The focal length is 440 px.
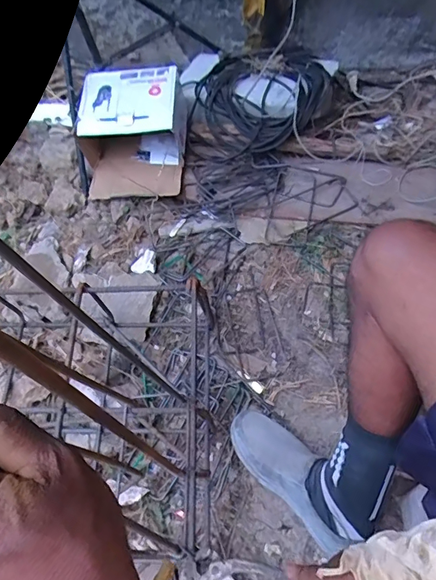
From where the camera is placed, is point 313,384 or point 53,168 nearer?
point 313,384

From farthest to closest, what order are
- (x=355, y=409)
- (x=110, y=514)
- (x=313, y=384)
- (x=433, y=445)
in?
(x=313, y=384) > (x=355, y=409) > (x=433, y=445) > (x=110, y=514)

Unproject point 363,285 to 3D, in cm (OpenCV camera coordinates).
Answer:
(16.4, -0.5, 49.3)

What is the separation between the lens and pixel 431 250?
0.443 m

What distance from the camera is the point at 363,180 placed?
0.993 metres

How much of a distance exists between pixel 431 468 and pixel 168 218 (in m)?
0.726

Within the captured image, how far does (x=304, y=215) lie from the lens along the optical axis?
97.8 centimetres

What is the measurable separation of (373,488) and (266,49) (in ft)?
3.451

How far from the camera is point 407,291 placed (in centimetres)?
44.3

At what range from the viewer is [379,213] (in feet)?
3.097

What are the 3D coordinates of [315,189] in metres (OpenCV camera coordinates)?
(0.223, -0.231, 1.000)

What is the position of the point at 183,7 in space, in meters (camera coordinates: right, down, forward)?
(-0.090, -0.739, 1.138)

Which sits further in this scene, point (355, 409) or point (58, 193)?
point (58, 193)

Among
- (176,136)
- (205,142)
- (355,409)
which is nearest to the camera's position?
(355,409)

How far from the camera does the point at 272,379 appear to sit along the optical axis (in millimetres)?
809

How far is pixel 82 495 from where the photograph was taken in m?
0.201

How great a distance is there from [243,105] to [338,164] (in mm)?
274

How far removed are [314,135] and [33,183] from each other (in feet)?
2.232

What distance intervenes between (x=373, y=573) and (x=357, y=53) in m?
1.182

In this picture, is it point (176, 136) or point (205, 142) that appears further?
point (205, 142)

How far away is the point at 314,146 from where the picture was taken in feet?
3.345

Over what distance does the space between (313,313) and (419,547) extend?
20.54 inches

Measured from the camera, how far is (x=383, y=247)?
0.472 meters
